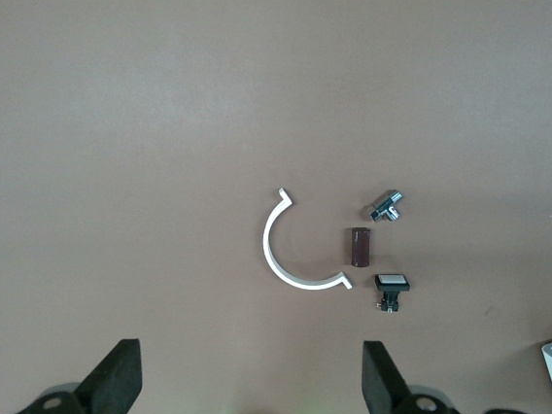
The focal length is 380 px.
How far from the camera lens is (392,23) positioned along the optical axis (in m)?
0.57

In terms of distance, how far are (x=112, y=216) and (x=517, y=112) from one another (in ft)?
2.20

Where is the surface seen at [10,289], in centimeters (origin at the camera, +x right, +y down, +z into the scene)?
(-48.2, 14.9, 67.1)

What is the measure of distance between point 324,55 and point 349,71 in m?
0.04

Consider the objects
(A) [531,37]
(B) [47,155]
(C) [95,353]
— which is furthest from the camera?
(C) [95,353]

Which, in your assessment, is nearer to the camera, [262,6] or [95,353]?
[262,6]

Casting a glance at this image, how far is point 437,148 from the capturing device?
59.4 centimetres

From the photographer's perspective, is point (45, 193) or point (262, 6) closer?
point (262, 6)

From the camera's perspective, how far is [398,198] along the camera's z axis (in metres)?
0.59

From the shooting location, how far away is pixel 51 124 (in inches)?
24.29

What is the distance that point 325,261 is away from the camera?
2.084 ft

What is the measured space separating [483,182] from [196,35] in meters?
0.51

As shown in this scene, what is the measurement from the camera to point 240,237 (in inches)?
24.99

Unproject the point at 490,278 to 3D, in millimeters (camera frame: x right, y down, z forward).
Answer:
(360, 120, 626)

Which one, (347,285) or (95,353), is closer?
(347,285)

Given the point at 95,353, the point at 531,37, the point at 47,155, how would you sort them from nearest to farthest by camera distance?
the point at 531,37, the point at 47,155, the point at 95,353

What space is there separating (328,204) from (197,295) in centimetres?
27.8

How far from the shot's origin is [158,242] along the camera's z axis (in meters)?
0.64

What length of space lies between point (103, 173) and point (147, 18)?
0.25 metres

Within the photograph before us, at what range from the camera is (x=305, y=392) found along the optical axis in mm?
680

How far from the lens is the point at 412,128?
1.938 feet

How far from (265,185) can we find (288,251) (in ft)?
0.39

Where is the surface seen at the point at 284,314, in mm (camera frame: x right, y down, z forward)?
(14, 189, 655)
